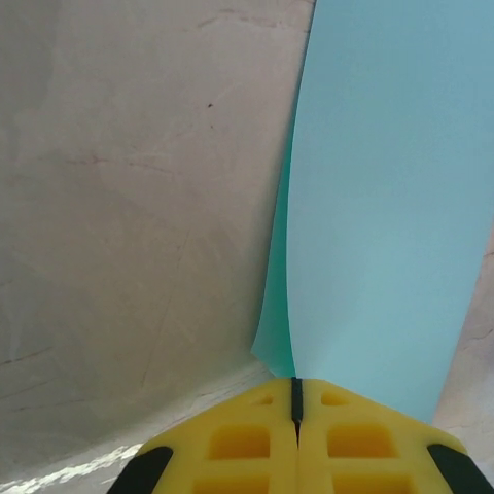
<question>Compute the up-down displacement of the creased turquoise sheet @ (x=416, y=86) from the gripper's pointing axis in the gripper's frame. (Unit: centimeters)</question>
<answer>6.4 cm up</answer>
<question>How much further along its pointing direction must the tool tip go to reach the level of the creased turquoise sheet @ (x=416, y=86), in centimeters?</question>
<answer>4.2 cm</answer>
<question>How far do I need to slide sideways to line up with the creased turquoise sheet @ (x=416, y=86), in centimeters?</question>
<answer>3.0 cm to the right</answer>
